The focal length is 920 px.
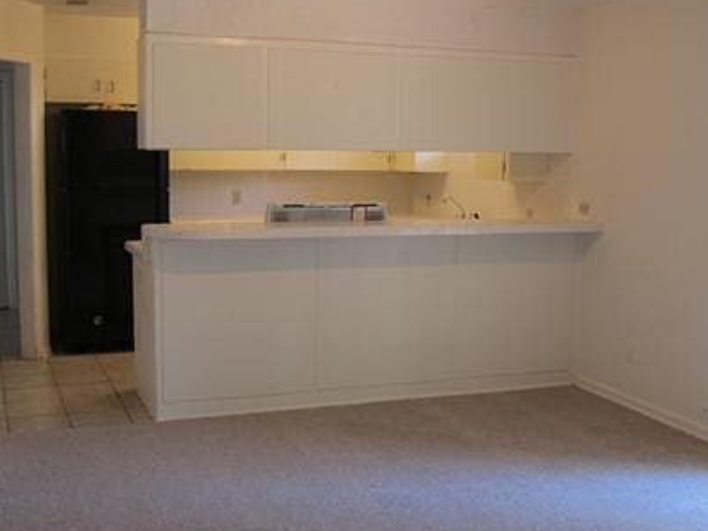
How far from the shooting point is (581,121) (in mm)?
5818

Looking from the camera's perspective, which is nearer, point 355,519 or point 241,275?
point 355,519

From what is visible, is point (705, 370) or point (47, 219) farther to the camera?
point (47, 219)

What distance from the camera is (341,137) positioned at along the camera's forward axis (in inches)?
214

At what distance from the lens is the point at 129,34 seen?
6.93m

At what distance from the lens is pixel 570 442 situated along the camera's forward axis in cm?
480

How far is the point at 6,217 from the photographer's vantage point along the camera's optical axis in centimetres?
842

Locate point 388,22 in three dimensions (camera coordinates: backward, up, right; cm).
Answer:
(-545, 144, 20)

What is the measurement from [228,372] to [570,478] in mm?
1975

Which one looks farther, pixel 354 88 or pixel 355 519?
pixel 354 88

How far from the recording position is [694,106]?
15.9ft

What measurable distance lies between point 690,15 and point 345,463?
297 centimetres

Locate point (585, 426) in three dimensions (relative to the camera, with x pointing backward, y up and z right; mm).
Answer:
(-5080, -892, 1286)

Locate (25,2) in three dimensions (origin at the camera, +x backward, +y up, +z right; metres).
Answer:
(-6.02, 1.70, -2.12)

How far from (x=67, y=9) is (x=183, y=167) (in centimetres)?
134

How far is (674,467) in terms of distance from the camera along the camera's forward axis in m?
4.42

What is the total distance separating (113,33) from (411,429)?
385cm

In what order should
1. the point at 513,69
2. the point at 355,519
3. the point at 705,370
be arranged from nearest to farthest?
1. the point at 355,519
2. the point at 705,370
3. the point at 513,69

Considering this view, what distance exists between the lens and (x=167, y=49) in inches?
198

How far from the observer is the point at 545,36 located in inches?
227

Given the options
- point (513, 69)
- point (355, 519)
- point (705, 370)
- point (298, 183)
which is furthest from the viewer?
point (298, 183)

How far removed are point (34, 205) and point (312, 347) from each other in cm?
232

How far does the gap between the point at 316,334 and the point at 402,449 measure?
3.19 ft
